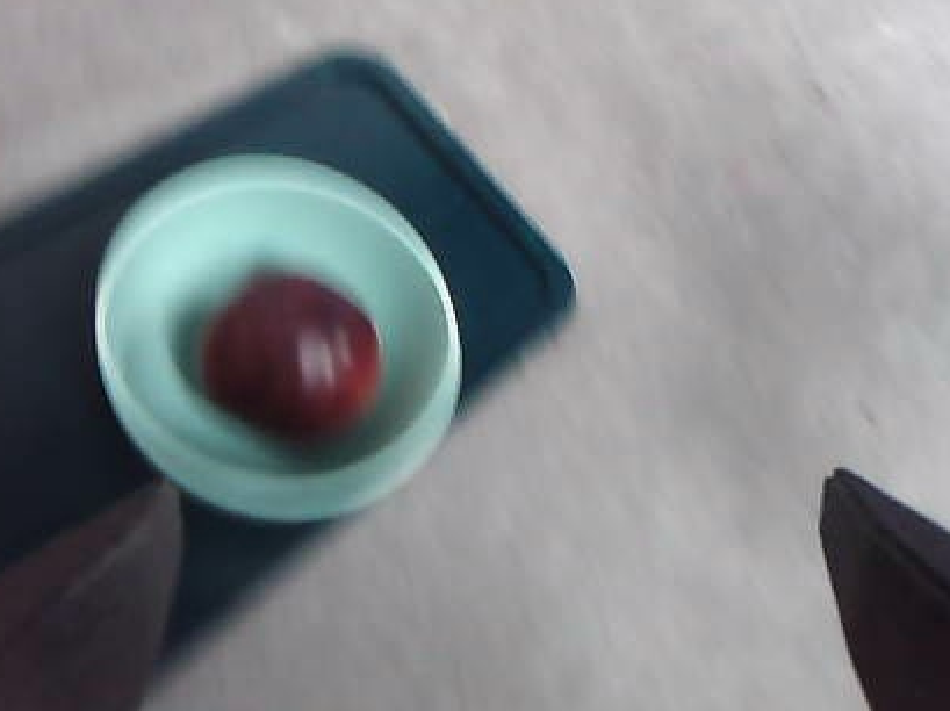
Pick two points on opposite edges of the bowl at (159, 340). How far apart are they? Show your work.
Actual size ≈ 12.3 cm
Edges: (98, 339), (458, 339)
Size in the image = 458 − 98 = 360 px
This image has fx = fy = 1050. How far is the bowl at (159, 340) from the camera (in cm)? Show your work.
Depth = focal length × actual size ÷ size in the image = 1050 × 12.3 ÷ 360 = 35.9 cm
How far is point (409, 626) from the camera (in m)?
0.383
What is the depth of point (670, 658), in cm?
41.5
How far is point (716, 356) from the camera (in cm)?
49.7
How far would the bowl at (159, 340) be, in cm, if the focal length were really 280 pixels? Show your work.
Depth = focal length × actual size ÷ size in the image = 280 × 12.3 ÷ 360 = 9.6 cm
